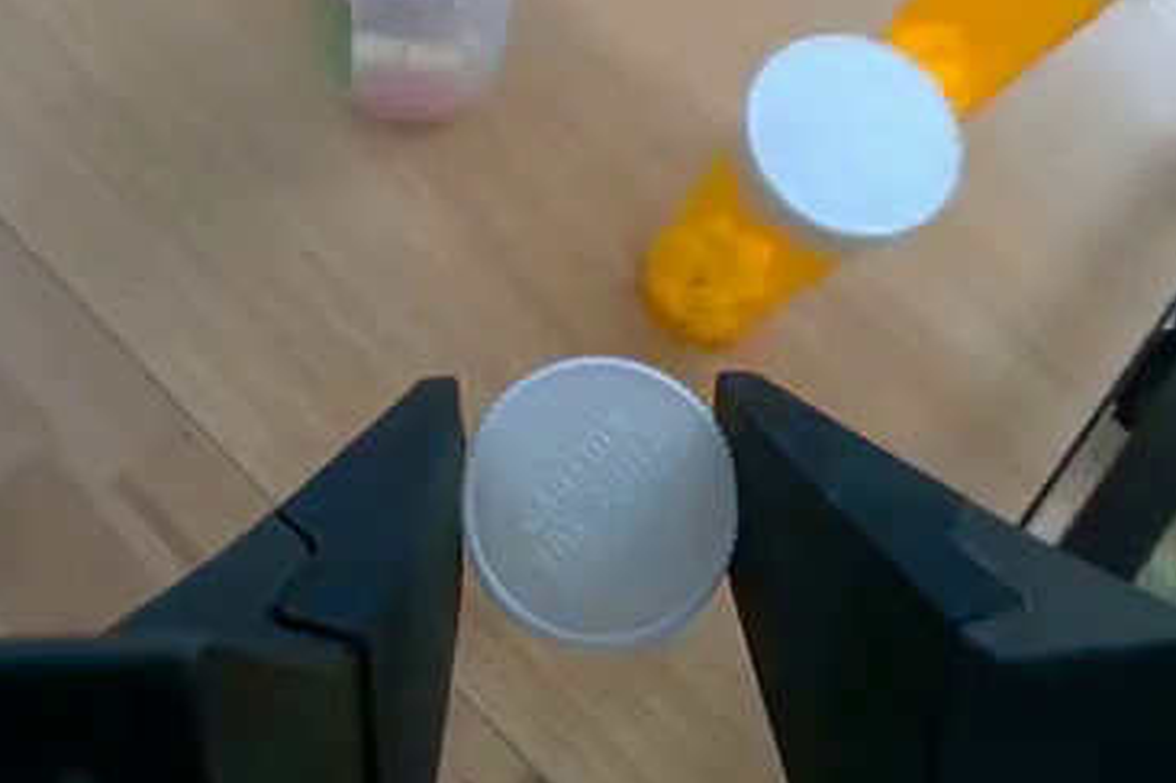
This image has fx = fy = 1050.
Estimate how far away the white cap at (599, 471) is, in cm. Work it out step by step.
True size ≈ 2.5 cm
Edges: (599, 359), (599, 646)
Apparent size = 646 − 359 = 287 px
Depth = focal length × true size ÷ apparent size = 1050 × 2.5 ÷ 287 = 9.1 cm
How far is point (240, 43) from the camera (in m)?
0.18
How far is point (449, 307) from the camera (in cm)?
17.3
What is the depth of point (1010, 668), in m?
0.06
